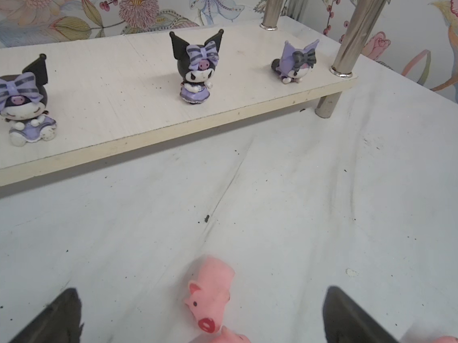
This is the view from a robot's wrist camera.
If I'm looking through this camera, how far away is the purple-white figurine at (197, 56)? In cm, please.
About 24.2 cm
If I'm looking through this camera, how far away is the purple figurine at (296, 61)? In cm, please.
About 30.7 cm
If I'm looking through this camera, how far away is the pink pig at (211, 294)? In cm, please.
About 18.8 cm
